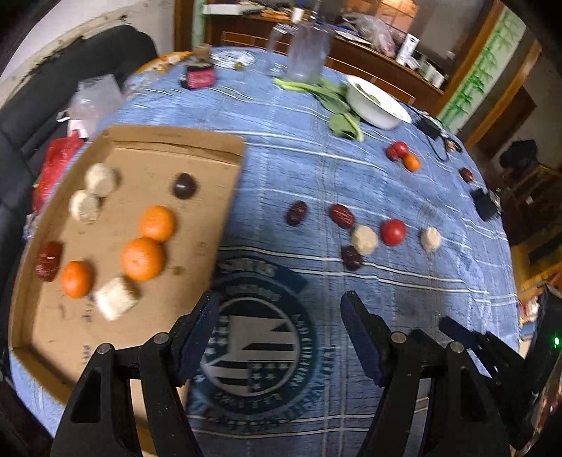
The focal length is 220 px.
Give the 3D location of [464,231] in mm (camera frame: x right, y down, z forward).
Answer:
(285, -9, 243)

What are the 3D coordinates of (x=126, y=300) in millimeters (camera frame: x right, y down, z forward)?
(-118, 49, 131)

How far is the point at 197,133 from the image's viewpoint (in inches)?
8.01

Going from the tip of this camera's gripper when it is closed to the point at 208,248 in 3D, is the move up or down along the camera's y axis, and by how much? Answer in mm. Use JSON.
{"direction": "up", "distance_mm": 25}

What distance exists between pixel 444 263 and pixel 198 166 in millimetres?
349

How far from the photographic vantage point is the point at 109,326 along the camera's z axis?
13.1 centimetres

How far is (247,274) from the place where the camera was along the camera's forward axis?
0.185m

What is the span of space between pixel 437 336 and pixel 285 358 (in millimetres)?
190

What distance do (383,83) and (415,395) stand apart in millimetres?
1018

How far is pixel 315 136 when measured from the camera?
274 mm

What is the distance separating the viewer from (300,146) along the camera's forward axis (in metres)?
0.240

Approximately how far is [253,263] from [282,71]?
388 millimetres

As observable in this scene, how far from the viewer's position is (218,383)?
0.455ft

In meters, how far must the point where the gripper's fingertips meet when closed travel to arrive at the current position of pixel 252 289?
0.056

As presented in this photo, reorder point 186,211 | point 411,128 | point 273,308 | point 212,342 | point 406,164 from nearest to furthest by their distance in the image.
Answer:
point 212,342 → point 273,308 → point 186,211 → point 406,164 → point 411,128

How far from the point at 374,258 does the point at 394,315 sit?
67 mm

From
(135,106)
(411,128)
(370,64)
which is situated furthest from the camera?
(370,64)

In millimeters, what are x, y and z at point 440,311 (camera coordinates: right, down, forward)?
(205, 96, 207)

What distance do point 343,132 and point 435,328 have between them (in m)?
0.303

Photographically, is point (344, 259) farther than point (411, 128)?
No

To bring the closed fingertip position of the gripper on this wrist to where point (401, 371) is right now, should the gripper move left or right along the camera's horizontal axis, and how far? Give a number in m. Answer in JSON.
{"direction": "right", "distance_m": 0.040}

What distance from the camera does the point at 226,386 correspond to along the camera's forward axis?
0.456ft

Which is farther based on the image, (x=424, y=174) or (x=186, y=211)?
(x=424, y=174)

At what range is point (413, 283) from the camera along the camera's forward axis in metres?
0.218

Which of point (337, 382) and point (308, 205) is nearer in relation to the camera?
point (337, 382)

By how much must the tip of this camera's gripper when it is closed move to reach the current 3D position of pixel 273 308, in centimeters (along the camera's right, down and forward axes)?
(-0.5, 2.6, 4.7)

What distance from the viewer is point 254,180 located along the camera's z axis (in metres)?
0.233
